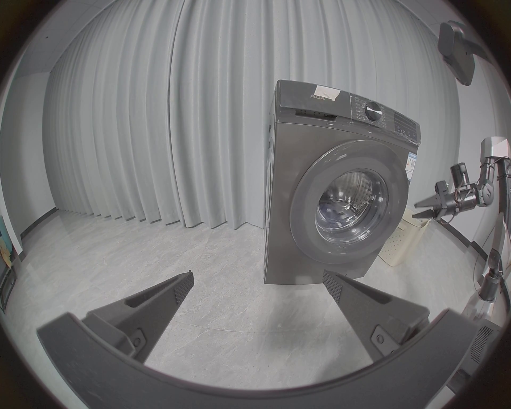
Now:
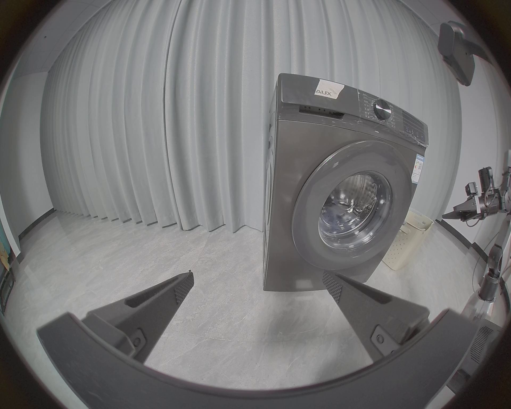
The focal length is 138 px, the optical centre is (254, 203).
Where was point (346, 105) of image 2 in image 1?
[338, 108]
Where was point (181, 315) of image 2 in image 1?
[184, 307]
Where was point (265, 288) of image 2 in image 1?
[265, 281]
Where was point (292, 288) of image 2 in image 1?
[292, 283]
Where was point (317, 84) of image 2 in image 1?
[314, 89]
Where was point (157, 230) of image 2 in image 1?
[161, 228]
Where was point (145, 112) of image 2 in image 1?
[150, 113]
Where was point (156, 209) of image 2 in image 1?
[160, 207]
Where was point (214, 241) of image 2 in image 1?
[216, 238]
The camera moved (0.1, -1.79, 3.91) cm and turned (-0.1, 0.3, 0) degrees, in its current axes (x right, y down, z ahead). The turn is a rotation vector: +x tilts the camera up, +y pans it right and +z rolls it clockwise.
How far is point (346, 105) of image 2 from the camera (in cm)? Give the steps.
Same point in image 1: (338, 108)
Lens distortion: too large to triangulate
Depth ≈ 26.4 cm
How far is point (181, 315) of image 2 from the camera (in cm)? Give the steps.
Same point in image 1: (184, 307)
Lens distortion: too large to triangulate
Depth ≈ 47.1 cm
